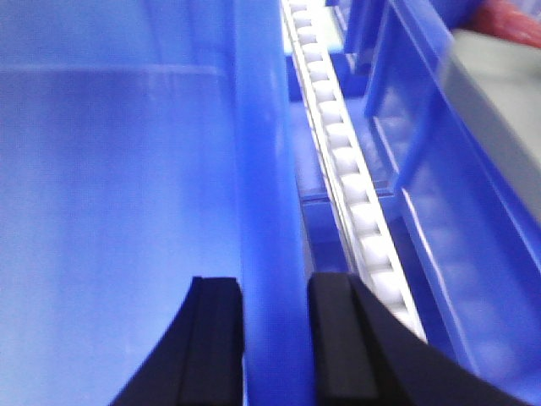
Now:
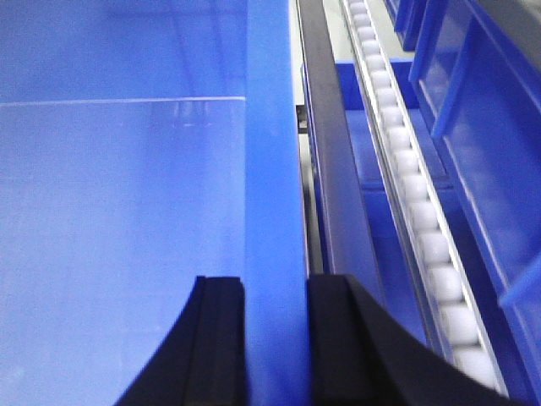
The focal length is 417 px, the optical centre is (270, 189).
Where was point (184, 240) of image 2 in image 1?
[154, 261]
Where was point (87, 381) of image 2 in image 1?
out of view
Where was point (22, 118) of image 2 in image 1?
out of view
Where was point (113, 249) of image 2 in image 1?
[77, 277]
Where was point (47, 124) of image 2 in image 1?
out of view
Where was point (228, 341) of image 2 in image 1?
on the gripper
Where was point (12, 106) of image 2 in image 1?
out of view
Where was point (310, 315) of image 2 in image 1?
on the gripper
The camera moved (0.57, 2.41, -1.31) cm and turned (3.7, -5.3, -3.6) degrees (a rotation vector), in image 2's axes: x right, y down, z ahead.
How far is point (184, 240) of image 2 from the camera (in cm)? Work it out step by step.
Same point in image 1: (154, 261)
Lens distortion: small
With the camera's turn undone = (154, 261) rotated by (-3.7, 5.3, 3.6) degrees = (188, 281)
Parallax in y = 281 - 240 = 41 px
Pixels from centre = 281 - 189 = 92 px
Depth = (focal length * move down - pixels from centre * move ahead) / parallax = (417 * 2.41 - 92 * (-1.31)) / 41 = (1004.97 - (-120.52)) / 41 = 1125.49 / 41 = 27.5 cm
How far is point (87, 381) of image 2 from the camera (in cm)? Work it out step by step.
Same point in image 1: out of view, so can't triangulate
Depth ~ 24.0 cm
